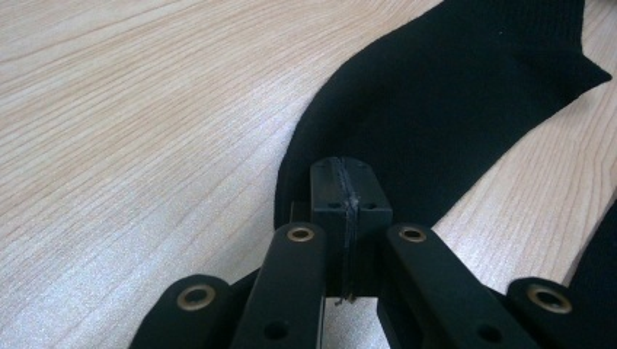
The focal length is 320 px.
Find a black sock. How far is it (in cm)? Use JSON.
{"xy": [431, 102], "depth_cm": 13.2}
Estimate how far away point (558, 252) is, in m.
0.119
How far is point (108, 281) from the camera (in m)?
0.092
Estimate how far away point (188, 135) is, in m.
0.119
